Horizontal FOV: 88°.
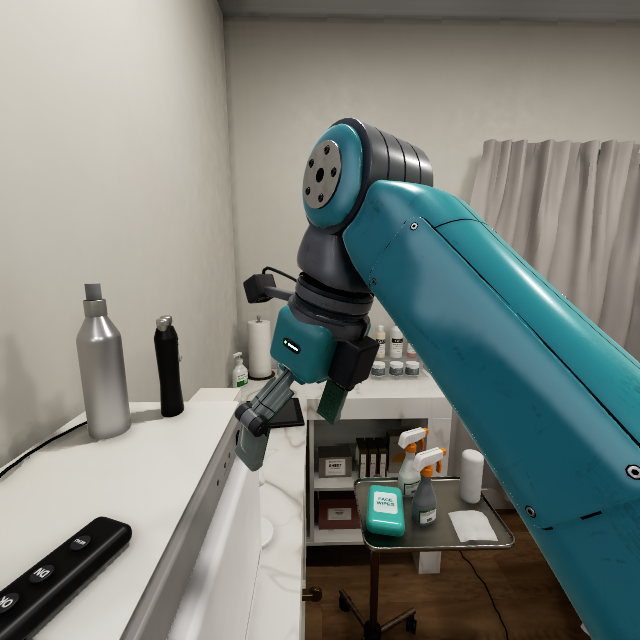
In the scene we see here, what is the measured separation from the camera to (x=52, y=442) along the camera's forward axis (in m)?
0.447

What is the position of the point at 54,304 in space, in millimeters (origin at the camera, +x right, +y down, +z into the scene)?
(-414, -24, 516)

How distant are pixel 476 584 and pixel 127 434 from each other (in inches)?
72.47

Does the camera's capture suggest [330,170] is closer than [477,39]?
Yes

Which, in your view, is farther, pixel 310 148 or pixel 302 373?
pixel 310 148

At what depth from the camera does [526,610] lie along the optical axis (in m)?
1.445

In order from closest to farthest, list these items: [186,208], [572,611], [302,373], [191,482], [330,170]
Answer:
[330,170]
[302,373]
[191,482]
[186,208]
[572,611]

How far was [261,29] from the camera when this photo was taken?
5.058ft

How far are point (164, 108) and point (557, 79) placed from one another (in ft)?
6.005

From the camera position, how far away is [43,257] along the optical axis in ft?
1.626

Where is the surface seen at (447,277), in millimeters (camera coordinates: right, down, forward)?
(59, -20, 152)

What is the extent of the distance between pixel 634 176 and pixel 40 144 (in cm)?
236.2

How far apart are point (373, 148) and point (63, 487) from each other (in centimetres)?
45.0

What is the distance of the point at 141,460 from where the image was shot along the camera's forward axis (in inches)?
16.03

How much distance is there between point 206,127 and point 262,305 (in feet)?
2.759

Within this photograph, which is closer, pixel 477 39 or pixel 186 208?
pixel 186 208

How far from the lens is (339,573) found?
5.302 ft

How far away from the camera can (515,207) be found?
1621 mm

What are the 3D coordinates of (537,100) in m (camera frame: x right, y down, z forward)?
(1.069, -1.079, 1.628)

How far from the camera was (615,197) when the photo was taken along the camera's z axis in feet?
5.349

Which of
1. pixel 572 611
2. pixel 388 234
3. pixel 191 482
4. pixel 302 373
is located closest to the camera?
pixel 388 234

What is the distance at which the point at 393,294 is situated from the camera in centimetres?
17.9

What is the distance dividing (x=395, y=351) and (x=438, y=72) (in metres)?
1.375
